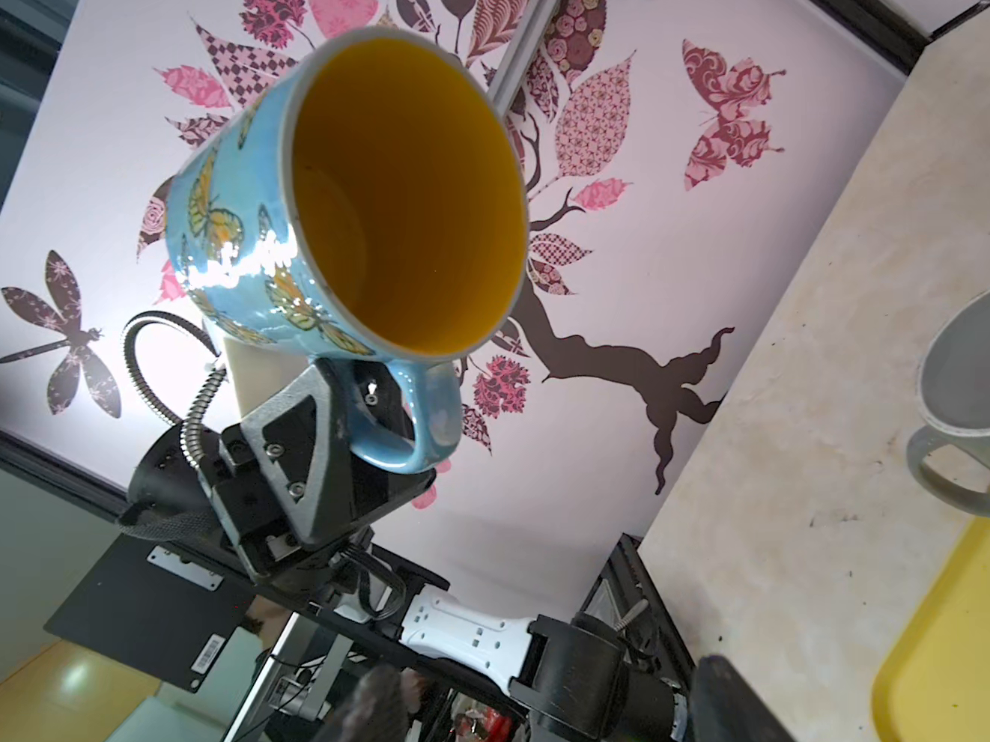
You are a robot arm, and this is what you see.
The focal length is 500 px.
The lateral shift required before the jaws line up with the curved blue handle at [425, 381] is 1.5 inches left.
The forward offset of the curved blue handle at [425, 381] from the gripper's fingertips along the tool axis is 3.5 inches.
